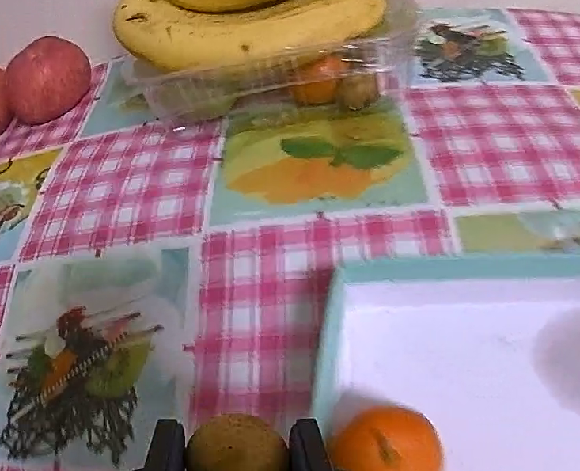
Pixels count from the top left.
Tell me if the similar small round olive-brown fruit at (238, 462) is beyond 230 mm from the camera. No
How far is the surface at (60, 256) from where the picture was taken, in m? 0.261
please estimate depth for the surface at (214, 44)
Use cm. 26.6
